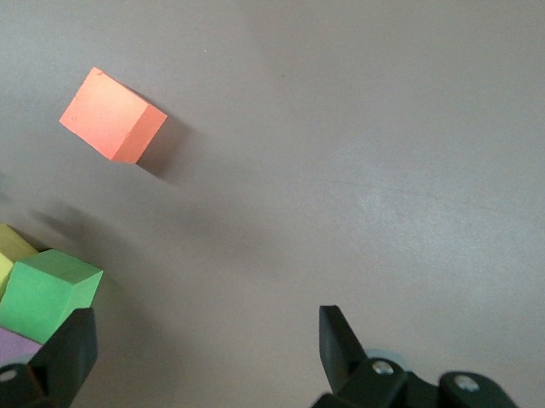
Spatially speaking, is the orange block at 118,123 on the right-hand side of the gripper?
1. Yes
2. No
2. No
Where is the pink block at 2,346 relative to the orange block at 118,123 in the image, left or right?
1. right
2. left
2. left
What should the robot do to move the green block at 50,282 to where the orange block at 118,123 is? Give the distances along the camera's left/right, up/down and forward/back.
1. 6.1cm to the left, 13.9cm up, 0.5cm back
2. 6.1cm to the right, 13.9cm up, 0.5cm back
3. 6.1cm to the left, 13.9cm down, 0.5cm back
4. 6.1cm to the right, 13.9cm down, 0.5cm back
2. 6.1cm to the right, 13.9cm up, 0.5cm back
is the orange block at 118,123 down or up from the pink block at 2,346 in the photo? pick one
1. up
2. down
1. up
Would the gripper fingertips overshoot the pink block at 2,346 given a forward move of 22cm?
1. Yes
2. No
1. Yes
